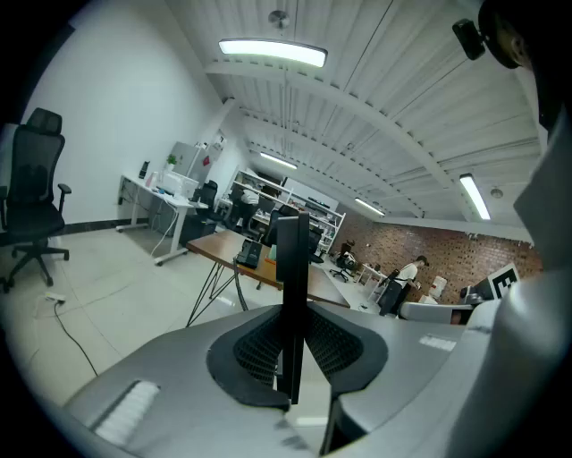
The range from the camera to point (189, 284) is 1.14 metres.
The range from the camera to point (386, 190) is 2.74 metres.
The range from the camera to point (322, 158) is 3.07 metres.
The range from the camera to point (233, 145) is 2.86 metres.
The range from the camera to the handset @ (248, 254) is 0.69 metres.
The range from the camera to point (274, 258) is 0.83 metres.
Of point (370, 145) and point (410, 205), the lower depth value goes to point (370, 145).
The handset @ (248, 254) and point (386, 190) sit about 3.46 metres from each other.
